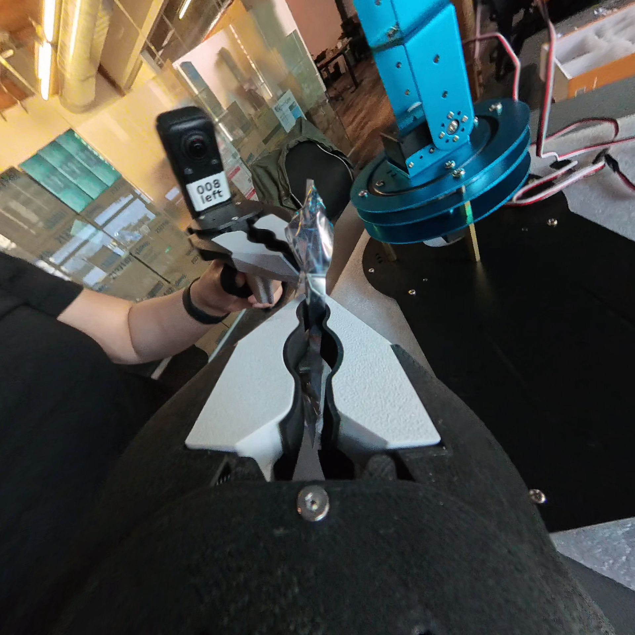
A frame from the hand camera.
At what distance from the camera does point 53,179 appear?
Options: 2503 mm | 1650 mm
1650 mm
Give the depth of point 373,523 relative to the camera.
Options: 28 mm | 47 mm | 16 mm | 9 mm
47 mm
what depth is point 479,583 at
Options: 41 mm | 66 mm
41 mm
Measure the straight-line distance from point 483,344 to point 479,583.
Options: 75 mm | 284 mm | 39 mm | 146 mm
146 mm
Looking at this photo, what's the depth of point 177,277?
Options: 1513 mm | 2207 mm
2207 mm
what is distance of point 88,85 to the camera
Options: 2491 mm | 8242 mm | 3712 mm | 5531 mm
3712 mm
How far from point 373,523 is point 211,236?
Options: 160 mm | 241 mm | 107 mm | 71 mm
241 mm
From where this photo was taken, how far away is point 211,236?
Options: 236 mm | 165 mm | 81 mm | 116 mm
236 mm
